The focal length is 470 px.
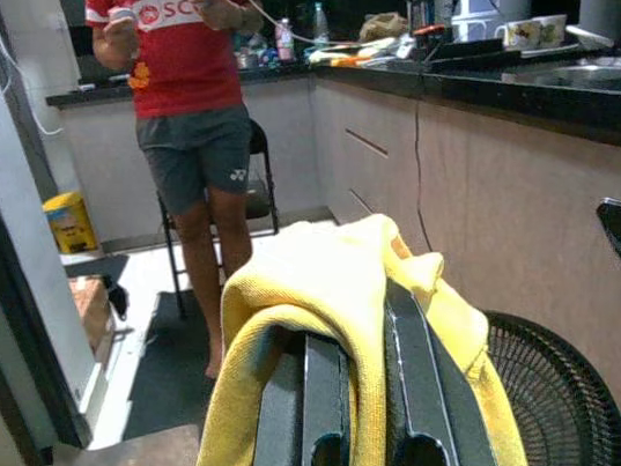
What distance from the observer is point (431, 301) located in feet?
0.39

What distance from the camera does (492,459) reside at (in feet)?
0.21

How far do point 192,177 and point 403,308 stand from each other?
4.465ft

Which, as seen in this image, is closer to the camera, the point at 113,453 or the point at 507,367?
the point at 507,367

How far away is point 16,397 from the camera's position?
100.6 centimetres

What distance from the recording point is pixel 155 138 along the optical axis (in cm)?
133.9

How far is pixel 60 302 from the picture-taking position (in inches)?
46.27

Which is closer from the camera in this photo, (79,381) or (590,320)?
(590,320)

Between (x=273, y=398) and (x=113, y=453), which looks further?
(x=113, y=453)

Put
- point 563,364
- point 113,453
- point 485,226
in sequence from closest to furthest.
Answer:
point 563,364 < point 485,226 < point 113,453

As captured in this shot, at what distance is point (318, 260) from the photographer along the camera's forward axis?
95 mm

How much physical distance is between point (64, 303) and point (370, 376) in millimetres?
1302

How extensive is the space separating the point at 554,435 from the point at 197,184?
3.663ft

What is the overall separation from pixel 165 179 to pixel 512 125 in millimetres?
948

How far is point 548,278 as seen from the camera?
0.76m

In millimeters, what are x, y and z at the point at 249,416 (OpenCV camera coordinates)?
(-10, 32, 81)

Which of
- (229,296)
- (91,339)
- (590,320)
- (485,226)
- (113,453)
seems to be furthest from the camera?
(91,339)

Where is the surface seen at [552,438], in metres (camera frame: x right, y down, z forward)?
(0.278, 0.237, 0.554)

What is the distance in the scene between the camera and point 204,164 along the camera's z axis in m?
1.39

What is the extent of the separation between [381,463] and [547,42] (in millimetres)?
1342

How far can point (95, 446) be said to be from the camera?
118.0cm

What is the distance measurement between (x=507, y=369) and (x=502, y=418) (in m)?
0.51

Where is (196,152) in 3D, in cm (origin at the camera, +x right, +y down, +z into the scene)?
(-33.2, -23.5, 137.5)
